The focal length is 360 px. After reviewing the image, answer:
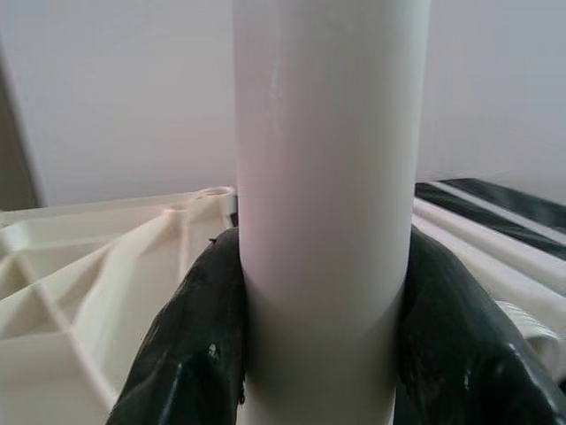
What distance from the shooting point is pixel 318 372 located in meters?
0.066

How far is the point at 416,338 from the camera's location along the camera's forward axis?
61 mm

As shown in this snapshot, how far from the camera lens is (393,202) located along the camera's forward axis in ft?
0.203

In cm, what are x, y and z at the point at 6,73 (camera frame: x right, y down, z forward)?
(-42.0, -20.7, 54.0)

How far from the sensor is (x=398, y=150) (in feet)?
0.199

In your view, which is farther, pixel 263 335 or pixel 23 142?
pixel 23 142

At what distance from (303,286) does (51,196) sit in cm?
65.4

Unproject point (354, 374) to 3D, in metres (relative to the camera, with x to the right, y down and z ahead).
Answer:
(0.013, 0.031, 0.067)

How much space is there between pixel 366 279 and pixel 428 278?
1.2 cm

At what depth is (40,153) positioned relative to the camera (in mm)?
571

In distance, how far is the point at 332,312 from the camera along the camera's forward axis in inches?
2.45

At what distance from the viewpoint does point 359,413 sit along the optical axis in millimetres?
71

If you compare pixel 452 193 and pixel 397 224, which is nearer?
pixel 397 224

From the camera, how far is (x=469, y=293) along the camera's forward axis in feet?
0.197

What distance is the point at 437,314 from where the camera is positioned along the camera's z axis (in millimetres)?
59

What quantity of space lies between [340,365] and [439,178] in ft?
2.141

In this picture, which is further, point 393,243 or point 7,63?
point 7,63

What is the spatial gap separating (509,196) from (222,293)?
669 mm

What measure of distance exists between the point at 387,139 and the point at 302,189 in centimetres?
1.6

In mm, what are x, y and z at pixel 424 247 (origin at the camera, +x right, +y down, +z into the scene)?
(28, 8, 71)
